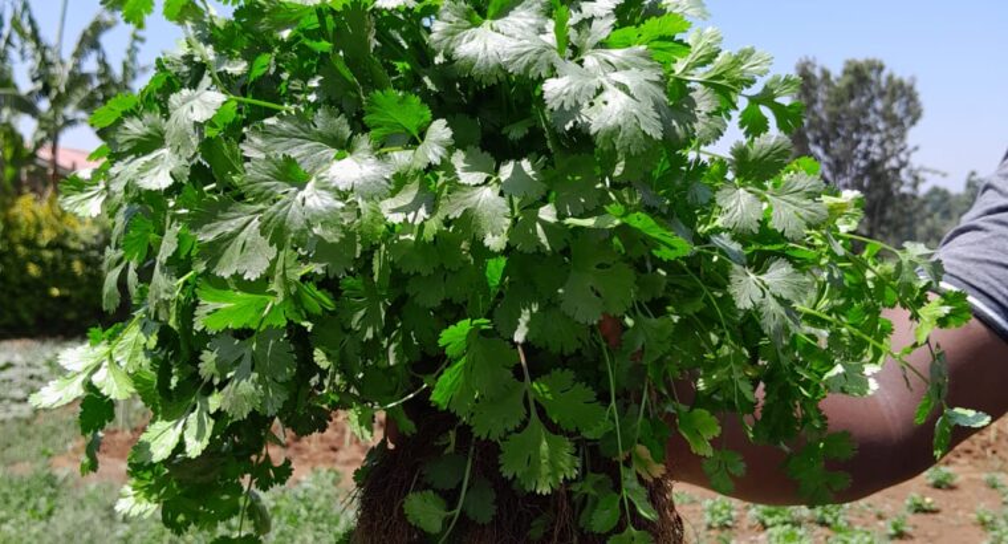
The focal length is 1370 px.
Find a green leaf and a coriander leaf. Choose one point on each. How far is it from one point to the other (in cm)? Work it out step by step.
Green leaf: at (300, 138), depth ≈ 75.2 cm
Coriander leaf: at (236, 309), depth ≈ 76.7 cm
Difference in the image plane ≈ 10.1 cm
Depth difference = 76.7 − 75.2 = 1.5 cm
Total distance = √(difference in the image plane² + depth difference²) = √(10.1² + 1.5²) = 10.2 cm
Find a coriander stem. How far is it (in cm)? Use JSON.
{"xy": [614, 421], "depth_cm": 83.7}
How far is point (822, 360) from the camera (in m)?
0.872
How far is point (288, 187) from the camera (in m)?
0.736
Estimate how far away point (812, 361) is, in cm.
87.6
